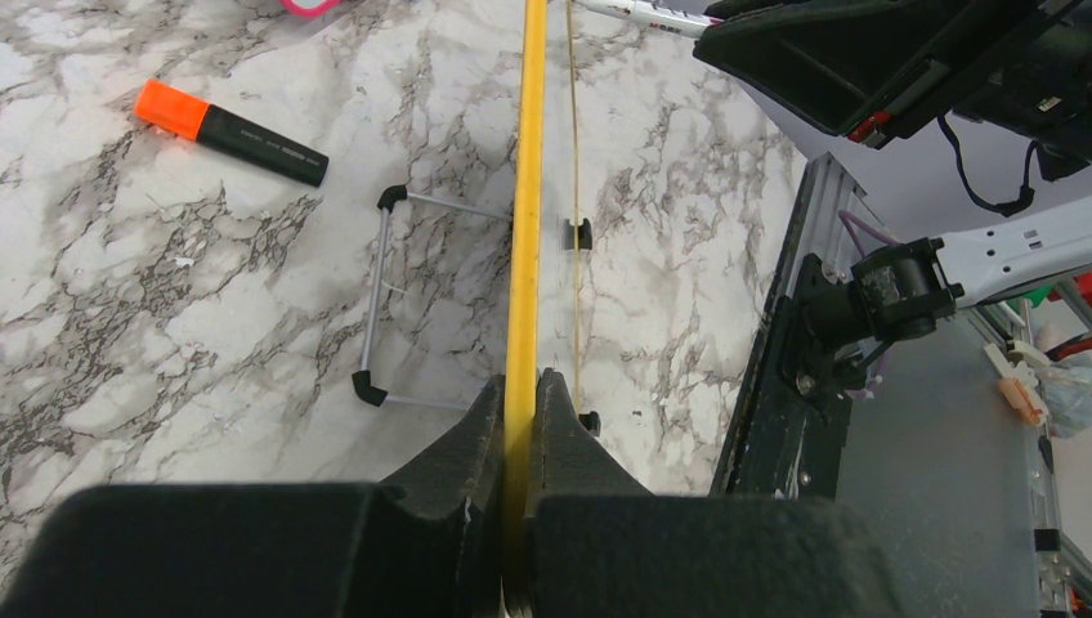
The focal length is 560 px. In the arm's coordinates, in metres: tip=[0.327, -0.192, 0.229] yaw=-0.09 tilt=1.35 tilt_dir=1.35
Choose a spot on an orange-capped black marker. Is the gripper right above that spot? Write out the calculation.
Orange-capped black marker: at (169, 108)
Where the gripper would land: (350, 489)
Error right in the picture ≈ -0.139 m
Error up in the picture ≈ 0.201 m
Picture right, in the arm's axes = (cos(yaw), sin(yaw)) = (cos(-0.09), sin(-0.09)) = (0.996, -0.090)
Picture up, in the arm's axes = (-sin(yaw), cos(yaw)) = (0.090, 0.996)
Move = error right · picture right + error up · picture up = -0.139 · (0.996, -0.090) + 0.201 · (0.090, 0.996) = (-0.120, 0.213) m
Goal = tip + move = (0.327, -0.192) + (-0.120, 0.213) = (0.207, 0.021) m
Length of the move = √((-0.120)² + 0.213²) = 0.244 m
Lined up (within 0.02 m)? 0.244 ≥ 0.02, so no
